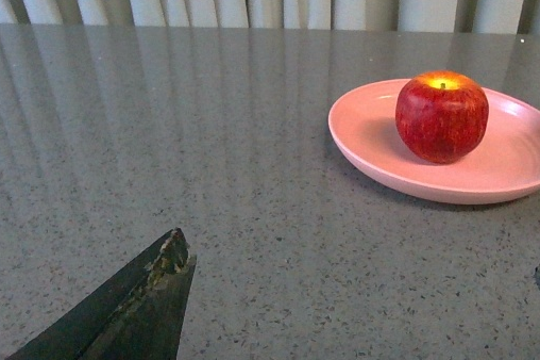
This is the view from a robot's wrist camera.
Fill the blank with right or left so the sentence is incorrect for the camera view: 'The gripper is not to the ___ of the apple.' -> left
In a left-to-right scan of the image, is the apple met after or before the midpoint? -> after
